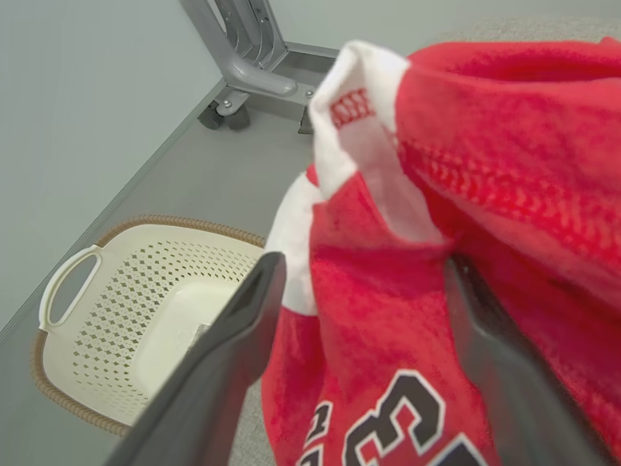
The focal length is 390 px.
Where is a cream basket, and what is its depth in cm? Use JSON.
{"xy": [112, 312], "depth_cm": 54.5}
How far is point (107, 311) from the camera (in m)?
0.538
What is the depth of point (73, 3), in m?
0.497
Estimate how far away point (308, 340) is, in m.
0.117
